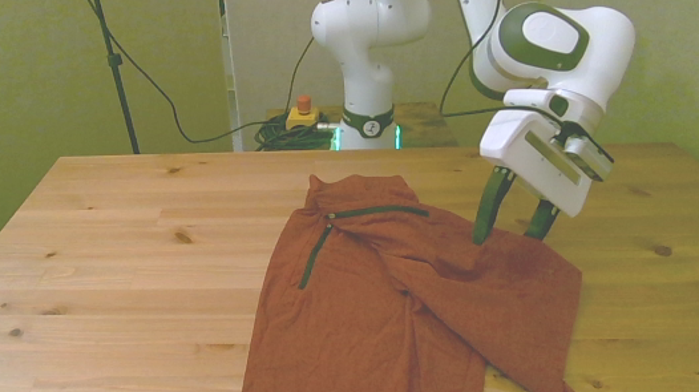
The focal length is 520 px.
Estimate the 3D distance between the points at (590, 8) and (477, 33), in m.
0.157
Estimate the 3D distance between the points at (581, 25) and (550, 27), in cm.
3.8
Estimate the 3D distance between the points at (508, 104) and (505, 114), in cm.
3.4
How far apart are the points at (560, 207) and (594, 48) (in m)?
0.210
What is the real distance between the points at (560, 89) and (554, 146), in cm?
7.3
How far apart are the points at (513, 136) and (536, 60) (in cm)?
11.3
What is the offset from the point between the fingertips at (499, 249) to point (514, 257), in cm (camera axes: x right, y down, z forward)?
3.0, 1.3, 2.2
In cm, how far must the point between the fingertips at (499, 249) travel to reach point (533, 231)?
6.0
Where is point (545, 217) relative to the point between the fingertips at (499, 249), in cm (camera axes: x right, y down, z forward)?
6.8, -4.1, 1.4
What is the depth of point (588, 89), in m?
0.650
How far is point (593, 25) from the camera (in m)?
0.662
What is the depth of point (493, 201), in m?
0.651
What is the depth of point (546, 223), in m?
0.698
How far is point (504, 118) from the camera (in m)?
0.640
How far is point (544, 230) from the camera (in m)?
0.699
